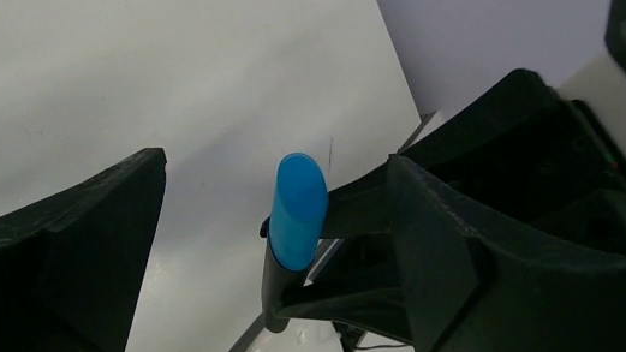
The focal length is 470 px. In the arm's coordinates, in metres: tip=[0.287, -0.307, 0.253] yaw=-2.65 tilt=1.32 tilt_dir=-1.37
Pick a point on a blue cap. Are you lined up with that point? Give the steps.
Blue cap: at (299, 207)
Spot straight below the gripper: (13, 209)
Offset right in the picture ≈ 0.011 m
Offset up in the picture ≈ -0.013 m
Picture right, in the arm's axes = (cos(yaw), sin(yaw)) = (cos(-2.65), sin(-2.65)) = (-0.882, -0.472)
Picture up, in the arm's axes = (-sin(yaw), cos(yaw)) = (0.472, -0.882)
Move = offset right × picture right + offset up × picture up = 0.011 × (-0.882, -0.472) + (-0.013) × (0.472, -0.882) = (-0.016, 0.006) m
Target = tip + move = (0.287, -0.307) + (-0.016, 0.006) = (0.271, -0.301) m
Length of the move = √((-0.016)² + 0.006²) = 0.017 m
Lined up (within 0.02 m)? 0.017 < 0.02, so yes
